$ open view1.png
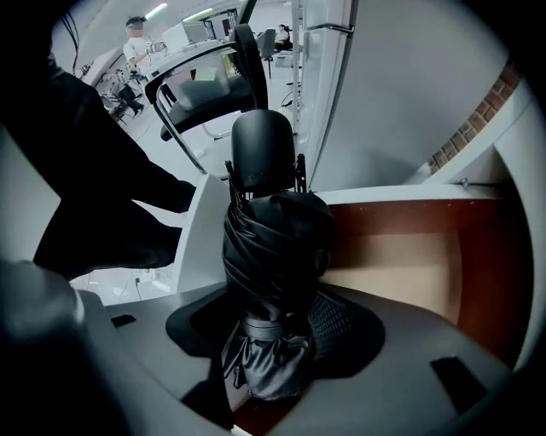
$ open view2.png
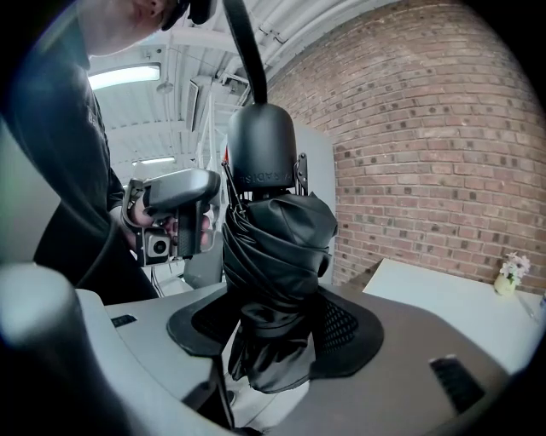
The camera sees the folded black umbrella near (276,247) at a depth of 7cm.
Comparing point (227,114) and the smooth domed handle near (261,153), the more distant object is point (227,114).
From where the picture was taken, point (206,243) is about 16cm away.
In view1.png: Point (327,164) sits 46cm from the camera.
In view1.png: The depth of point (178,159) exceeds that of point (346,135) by 54cm.
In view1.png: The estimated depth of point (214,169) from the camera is 82cm.
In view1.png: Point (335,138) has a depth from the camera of 35cm.
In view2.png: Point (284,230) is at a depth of 7cm.
